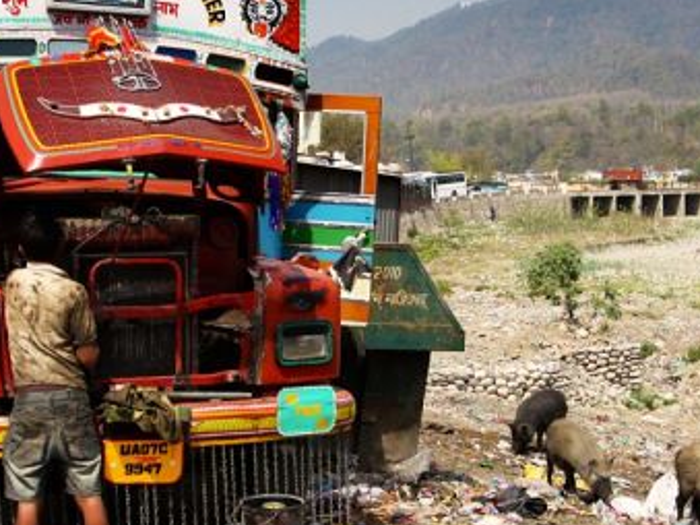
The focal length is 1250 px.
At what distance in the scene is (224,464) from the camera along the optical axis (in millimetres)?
6970

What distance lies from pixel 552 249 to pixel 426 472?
17.9 metres

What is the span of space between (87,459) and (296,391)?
1.20 meters

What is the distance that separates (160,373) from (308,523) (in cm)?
151

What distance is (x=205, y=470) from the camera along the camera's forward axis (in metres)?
7.15

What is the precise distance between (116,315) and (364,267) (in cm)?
240

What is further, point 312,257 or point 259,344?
point 312,257

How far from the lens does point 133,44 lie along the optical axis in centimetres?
707

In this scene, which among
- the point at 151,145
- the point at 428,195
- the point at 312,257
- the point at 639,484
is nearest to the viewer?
the point at 151,145

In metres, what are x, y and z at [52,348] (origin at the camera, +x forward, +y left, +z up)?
(5.89, 1.41, -0.41)

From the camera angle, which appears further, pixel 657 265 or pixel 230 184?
pixel 657 265

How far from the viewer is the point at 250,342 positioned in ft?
22.5

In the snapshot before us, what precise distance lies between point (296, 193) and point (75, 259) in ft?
8.90

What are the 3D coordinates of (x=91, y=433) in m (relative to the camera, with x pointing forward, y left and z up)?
(6.02, 1.26, -0.83)

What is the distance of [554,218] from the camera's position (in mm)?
68006

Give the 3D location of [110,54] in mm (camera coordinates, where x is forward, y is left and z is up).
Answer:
(6670, 1276, 1102)

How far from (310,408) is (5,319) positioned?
65.0 inches

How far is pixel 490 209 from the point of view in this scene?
237ft

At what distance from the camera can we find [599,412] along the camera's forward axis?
16.9m

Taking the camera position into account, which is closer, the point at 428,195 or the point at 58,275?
the point at 58,275

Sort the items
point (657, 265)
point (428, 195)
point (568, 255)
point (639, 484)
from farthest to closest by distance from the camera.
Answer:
point (428, 195) → point (657, 265) → point (568, 255) → point (639, 484)

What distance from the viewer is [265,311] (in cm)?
678

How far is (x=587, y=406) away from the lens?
686 inches
